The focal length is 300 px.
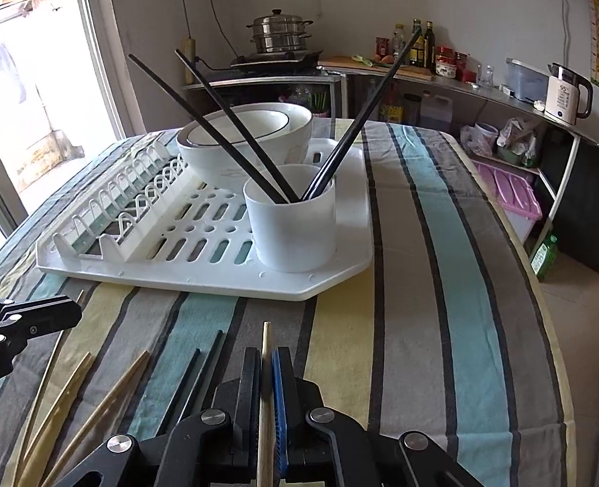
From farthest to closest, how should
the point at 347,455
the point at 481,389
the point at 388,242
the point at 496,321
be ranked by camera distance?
the point at 388,242 > the point at 496,321 > the point at 481,389 > the point at 347,455

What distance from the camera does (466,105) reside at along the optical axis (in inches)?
48.74

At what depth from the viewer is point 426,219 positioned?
0.298 metres

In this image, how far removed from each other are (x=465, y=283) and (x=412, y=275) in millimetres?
50

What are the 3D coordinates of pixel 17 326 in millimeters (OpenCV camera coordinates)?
(-145, 38, 100)

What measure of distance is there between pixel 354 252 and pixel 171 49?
1.359 m

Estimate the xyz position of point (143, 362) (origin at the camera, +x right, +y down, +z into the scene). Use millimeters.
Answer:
(-110, 83, 182)

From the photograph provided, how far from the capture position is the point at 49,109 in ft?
7.479

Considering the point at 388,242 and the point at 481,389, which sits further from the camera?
the point at 388,242

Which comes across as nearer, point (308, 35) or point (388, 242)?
point (388, 242)

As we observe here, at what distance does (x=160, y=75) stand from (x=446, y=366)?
4.615 ft

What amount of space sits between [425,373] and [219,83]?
132.1cm

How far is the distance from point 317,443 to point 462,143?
1.528 m

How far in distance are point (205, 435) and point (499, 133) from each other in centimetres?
161.3

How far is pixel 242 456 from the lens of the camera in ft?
0.200

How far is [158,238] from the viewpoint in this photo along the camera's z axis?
281mm

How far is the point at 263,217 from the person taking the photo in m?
0.203

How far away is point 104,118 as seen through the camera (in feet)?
3.484

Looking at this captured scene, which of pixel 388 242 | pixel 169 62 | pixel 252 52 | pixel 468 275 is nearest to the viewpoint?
pixel 468 275

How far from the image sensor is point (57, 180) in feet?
7.841

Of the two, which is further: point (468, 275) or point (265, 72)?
point (265, 72)

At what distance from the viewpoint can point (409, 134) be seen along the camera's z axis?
0.484 meters

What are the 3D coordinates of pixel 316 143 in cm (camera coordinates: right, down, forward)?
(2.7, -14.5, 41.9)
